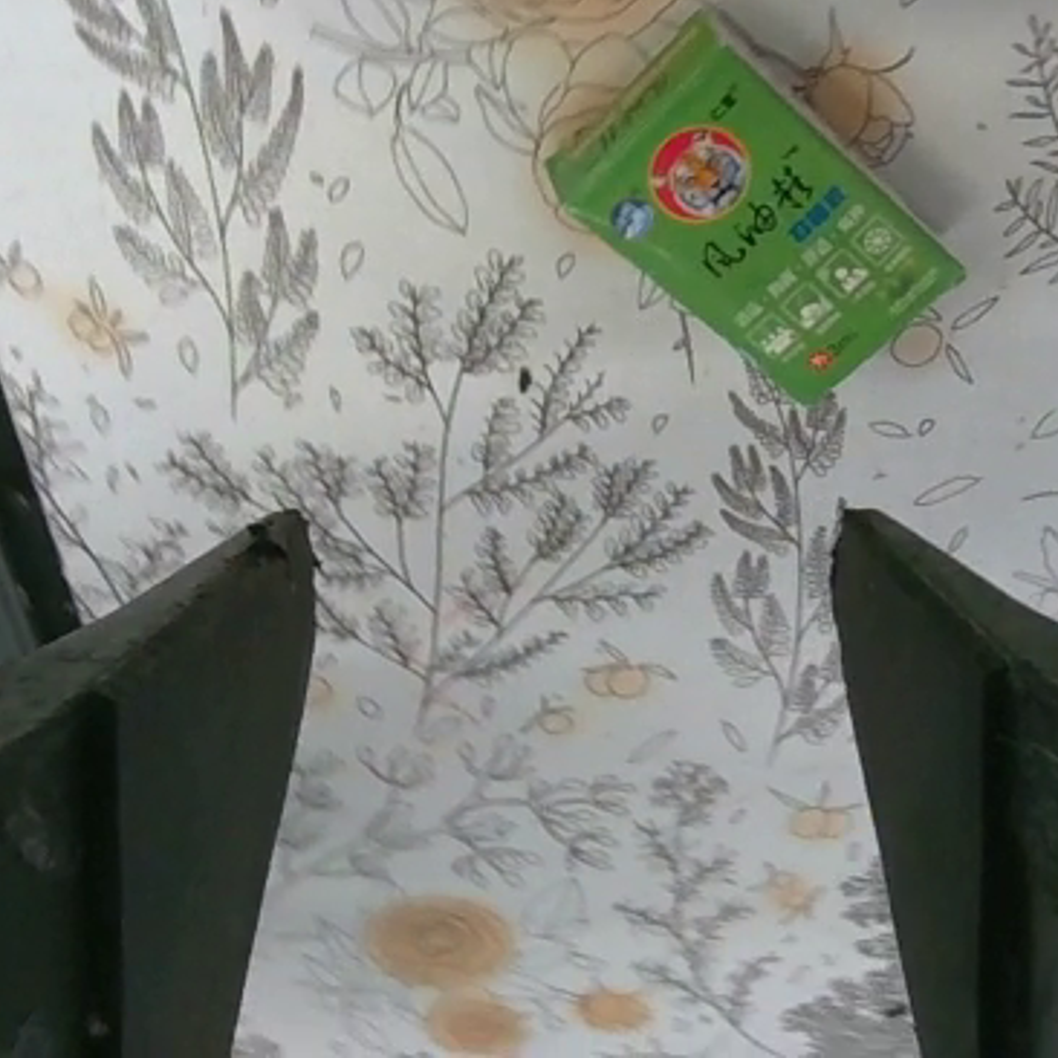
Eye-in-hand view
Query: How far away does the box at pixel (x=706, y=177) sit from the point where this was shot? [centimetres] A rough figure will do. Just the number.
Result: 19
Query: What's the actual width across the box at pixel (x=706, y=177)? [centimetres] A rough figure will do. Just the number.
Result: 3
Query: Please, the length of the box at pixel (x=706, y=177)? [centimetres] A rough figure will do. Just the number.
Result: 6
